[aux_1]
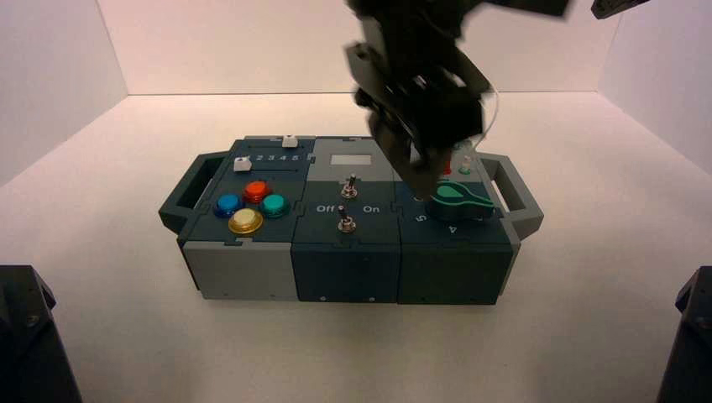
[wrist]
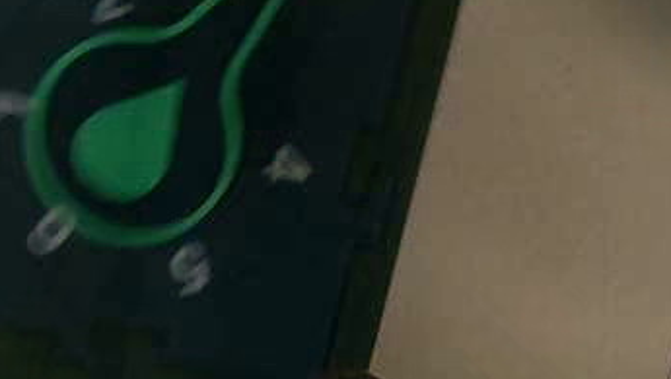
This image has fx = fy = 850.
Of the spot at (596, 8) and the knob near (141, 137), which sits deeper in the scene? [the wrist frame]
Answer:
That's the spot at (596, 8).
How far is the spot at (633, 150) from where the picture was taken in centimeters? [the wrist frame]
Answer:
Approximately 28.2cm.
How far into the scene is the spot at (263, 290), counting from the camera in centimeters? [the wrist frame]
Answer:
Roughly 18.8cm from the viewpoint.
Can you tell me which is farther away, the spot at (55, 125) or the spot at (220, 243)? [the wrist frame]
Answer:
The spot at (220, 243) is deeper.
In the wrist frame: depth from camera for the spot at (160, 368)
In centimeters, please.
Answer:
Roughly 18.8cm from the viewpoint.
